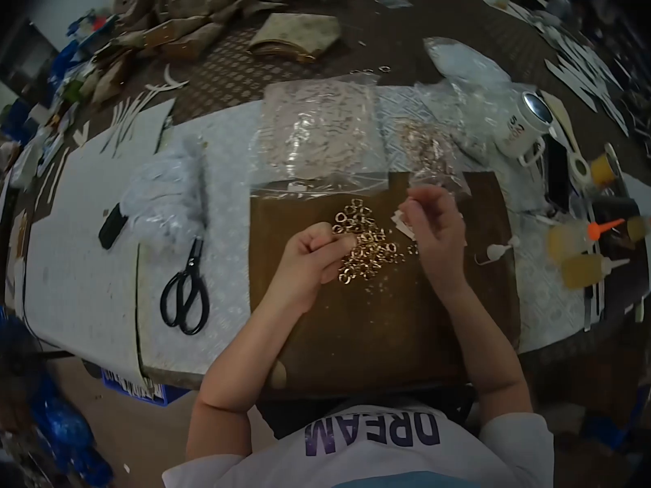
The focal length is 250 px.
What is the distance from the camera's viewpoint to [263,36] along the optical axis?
0.47 m

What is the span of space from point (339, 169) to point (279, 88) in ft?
0.77

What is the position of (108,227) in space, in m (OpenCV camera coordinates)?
(-0.491, -0.042, 0.409)

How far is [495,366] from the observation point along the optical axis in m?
0.26

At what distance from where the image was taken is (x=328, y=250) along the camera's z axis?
285 millimetres

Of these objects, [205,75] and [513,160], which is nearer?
[513,160]

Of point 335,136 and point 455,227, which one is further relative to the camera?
point 335,136

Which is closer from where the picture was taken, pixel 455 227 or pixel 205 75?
pixel 455 227

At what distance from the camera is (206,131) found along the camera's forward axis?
46.1 centimetres

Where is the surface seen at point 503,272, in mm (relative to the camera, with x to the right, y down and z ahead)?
(299, 44, 342)

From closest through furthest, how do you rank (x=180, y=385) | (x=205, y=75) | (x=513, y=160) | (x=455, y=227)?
(x=455, y=227) < (x=180, y=385) < (x=513, y=160) < (x=205, y=75)

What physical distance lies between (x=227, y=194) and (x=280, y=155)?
11.8 cm

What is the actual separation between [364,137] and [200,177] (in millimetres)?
313

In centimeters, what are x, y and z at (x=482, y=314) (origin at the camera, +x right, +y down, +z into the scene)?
(20.3, 8.9, 26.8)

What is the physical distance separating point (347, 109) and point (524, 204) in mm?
400

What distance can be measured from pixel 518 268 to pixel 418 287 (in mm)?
215

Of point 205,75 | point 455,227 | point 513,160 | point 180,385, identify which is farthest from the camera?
point 205,75

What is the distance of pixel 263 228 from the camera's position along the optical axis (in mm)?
390

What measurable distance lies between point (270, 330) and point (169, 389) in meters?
0.95

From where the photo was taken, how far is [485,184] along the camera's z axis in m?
0.39

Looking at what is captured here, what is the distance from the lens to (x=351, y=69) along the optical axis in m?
0.48

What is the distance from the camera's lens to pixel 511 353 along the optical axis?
0.26 m

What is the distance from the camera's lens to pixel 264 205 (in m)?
0.40
